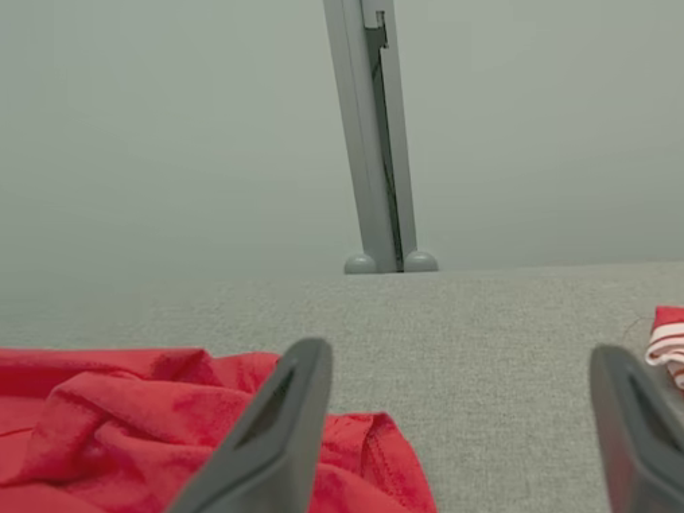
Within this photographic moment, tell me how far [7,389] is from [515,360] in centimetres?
24.0

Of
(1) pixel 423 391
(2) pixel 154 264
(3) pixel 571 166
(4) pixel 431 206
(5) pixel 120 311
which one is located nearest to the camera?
(1) pixel 423 391

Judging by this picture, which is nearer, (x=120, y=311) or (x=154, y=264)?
(x=120, y=311)

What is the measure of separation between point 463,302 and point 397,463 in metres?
0.17

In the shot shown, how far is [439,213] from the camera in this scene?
73.7 centimetres

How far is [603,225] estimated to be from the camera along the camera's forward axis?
0.69 m

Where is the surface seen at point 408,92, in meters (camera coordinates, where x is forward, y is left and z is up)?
(0.688, -0.069, 0.168)

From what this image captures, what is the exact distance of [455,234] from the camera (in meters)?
0.74

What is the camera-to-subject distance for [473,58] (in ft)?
2.16

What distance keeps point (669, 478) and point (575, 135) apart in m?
0.64

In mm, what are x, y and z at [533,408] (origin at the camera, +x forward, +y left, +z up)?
(299, -90, -72)

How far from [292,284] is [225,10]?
1.136 feet

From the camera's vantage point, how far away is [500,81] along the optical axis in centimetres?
65.9

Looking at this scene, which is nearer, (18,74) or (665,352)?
(665,352)

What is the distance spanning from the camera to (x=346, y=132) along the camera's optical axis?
0.72 metres

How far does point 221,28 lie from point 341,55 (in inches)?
4.71

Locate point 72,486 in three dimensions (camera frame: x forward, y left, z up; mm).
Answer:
(285, 110, -95)

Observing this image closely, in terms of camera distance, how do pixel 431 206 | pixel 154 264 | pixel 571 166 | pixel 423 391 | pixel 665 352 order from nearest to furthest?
1. pixel 665 352
2. pixel 423 391
3. pixel 571 166
4. pixel 431 206
5. pixel 154 264

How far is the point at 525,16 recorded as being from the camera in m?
0.63

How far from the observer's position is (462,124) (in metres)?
0.69

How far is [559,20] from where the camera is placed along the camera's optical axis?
621 mm

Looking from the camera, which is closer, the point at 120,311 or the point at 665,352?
the point at 665,352

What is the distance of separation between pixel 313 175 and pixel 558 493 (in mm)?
547
